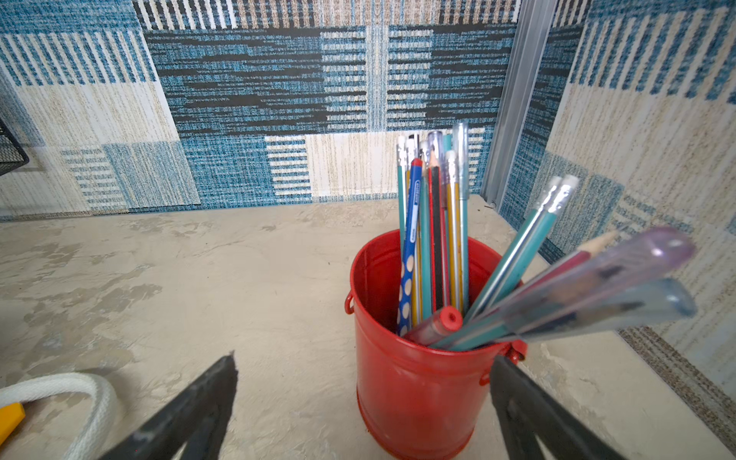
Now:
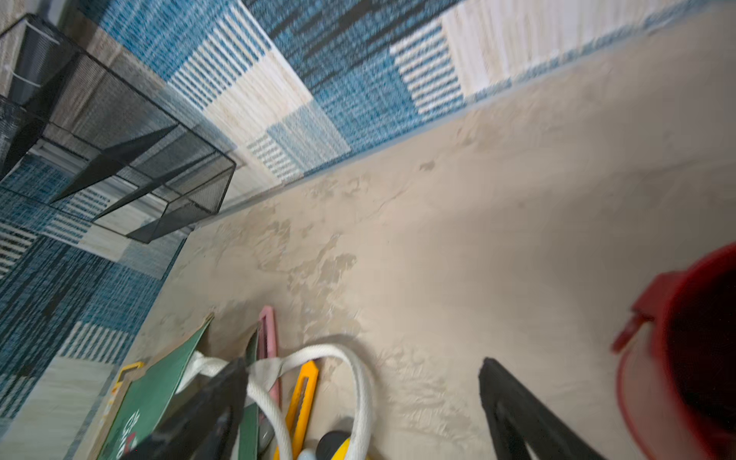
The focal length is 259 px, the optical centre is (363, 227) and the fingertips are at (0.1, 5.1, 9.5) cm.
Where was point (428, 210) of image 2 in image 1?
[259, 256]
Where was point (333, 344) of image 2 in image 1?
[82, 373]
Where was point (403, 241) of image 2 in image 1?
[225, 278]
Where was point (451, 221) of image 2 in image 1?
[274, 267]
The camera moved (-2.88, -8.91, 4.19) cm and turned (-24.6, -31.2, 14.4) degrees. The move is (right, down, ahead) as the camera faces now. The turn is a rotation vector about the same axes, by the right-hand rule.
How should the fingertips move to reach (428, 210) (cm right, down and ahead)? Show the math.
Same point in image 1: (259, 256)
Lens distortion: small
With the camera's turn undone = (259, 256) rotated by (24.6, 31.2, -14.4) degrees = (401, 149)
Shift in y = 149 − 210 = -61 px
Pixels from centre = 149 − 227 = -78 px
Depth = (focal length × move down − pixels from centre × move ahead) ÷ shift = (259 × (-8.91) − (-78) × 4.19) ÷ (-61) = (-2307.69 − (-326.82)) ÷ (-61) = -1980.87 ÷ (-61) = 32.5 cm
Right of the camera = (x − centre x) × depth ÷ focal length = (428 − 363) × 32.5 ÷ 259 = 8.2 cm
Down from the camera = (y − centre y) × depth ÷ focal length = (210 − 227) × 32.5 ÷ 259 = -2.1 cm
Offset = (right, down, depth) − fingertips = (8.2, -2.1, 32.5) − (0.1, 5.1, 9.5) = (8.1, -7.2, 23.0) cm
Between the fingers? no
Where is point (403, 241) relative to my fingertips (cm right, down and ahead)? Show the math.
Same point in image 1: (225, 278)
Lens distortion: small
With the camera's turn undone = (225, 278) rotated by (24.6, 31.2, -14.4) degrees = (379, 176)
Shift in y = 176 − 241 = -65 px
Pixels from centre = 176 − 227 = -51 px
Depth = (focal length × move down − pixels from centre × move ahead) ÷ shift = (259 × (-8.91) − (-51) × 4.19) ÷ (-65) = (-2307.69 − (-213.69)) ÷ (-65) = -2094 ÷ (-65) = 32.2 cm
Right of the camera = (x − centre x) × depth ÷ focal length = (403 − 363) × 32.2 ÷ 259 = 5.0 cm
Down from the camera = (y − centre y) × depth ÷ focal length = (241 − 227) × 32.2 ÷ 259 = 1.7 cm
Offset = (right, down, depth) − fingertips = (5.0, 1.7, 32.2) − (0.1, 5.1, 9.5) = (4.9, -3.4, 22.7) cm
Between the fingers? no
